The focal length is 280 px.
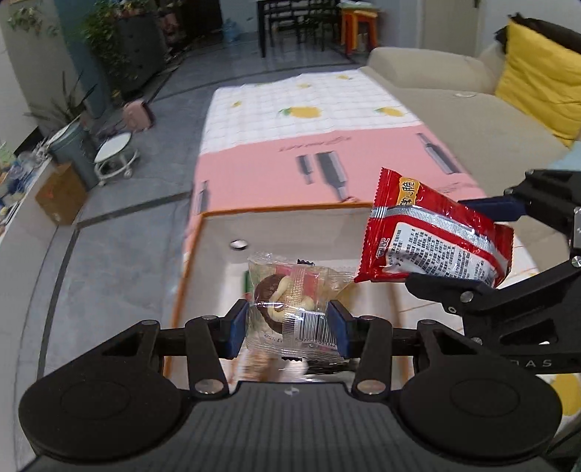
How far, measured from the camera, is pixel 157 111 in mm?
1853

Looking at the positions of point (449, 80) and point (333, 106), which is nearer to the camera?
point (333, 106)

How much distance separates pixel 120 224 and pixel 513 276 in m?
1.317

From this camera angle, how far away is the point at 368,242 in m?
0.162

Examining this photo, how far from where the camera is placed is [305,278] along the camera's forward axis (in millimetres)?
144

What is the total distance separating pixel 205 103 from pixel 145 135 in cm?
50.1

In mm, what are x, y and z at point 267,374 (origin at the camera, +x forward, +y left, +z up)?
(248, 23, -136)

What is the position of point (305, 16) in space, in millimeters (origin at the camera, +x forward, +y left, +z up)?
(2693, -180, 2787)

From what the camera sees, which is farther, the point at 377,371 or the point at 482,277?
the point at 482,277

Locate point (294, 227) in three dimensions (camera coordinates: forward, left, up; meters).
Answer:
(0.329, -0.005, 0.010)

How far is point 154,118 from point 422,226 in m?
2.042

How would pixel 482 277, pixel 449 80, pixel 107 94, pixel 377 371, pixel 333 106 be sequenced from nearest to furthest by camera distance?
pixel 377 371 < pixel 482 277 < pixel 333 106 < pixel 449 80 < pixel 107 94

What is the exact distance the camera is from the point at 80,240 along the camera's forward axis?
3.376ft

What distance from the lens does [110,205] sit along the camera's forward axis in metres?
1.151

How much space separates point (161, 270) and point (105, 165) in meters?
0.909

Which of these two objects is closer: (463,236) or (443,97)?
(463,236)

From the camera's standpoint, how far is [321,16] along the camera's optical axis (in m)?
2.520

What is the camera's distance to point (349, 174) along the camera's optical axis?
1.630 ft

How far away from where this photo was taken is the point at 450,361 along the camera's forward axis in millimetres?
62

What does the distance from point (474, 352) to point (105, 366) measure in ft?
0.357

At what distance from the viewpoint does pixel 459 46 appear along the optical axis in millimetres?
1747

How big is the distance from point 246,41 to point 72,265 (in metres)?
3.959

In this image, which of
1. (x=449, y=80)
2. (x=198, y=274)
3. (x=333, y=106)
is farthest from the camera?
(x=449, y=80)
